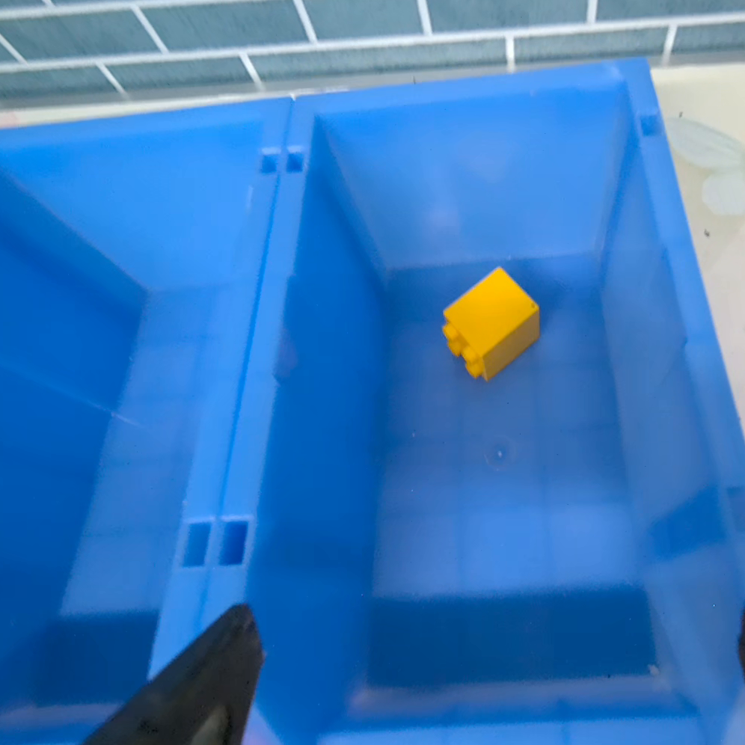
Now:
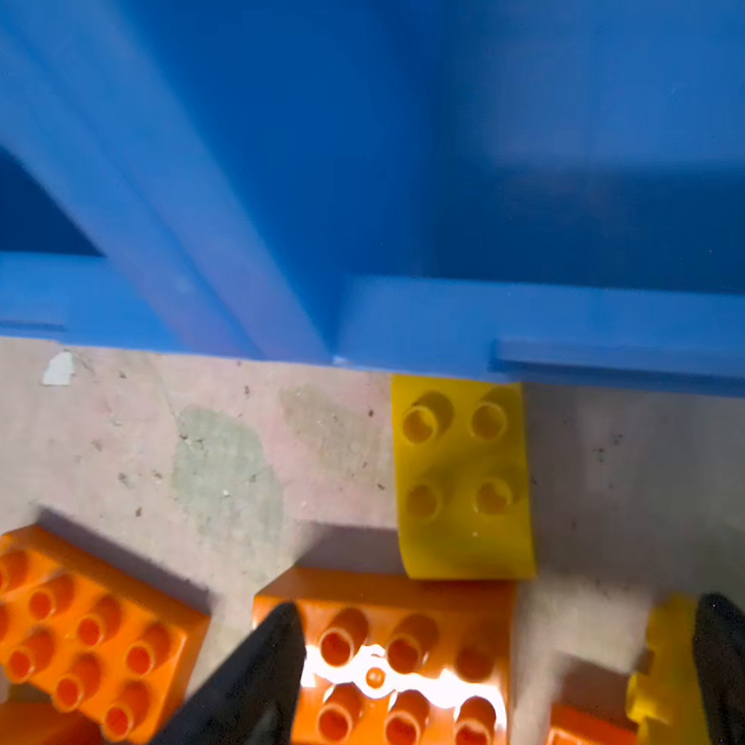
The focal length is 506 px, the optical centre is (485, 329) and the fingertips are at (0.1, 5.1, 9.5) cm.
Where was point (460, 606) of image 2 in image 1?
out of view
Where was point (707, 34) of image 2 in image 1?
[516, 508]
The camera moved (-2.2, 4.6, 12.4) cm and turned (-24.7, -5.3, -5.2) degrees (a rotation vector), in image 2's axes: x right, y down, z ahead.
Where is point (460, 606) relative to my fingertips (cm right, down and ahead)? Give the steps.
Same point in image 1: out of view, so can't triangulate
Depth: about 12.4 cm
Right of the camera: about -0.6 cm
Down from the camera: about 6.3 cm
From the fingertips = (right, down, depth) - fingertips = (-0.6, 6.3, 12.4) - (0.1, 5.1, 9.5) = (-0.7, 1.2, 2.9) cm
If I closed now, would that point be between the fingertips? no
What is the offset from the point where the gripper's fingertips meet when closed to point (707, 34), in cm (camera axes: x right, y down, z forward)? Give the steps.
Same point in image 1: (516, 508)
Lens distortion: small, but non-square pixels can throw off triangulation
Depth: about 13.2 cm
Right of the camera: about 5.8 cm
Down from the camera: about -7.2 cm
From the fingertips = (right, down, depth) - fingertips = (5.8, -7.2, 13.2) - (0.1, 5.1, 9.5) = (5.7, -12.3, 3.7) cm
If I closed now, would that point be between the fingertips? no
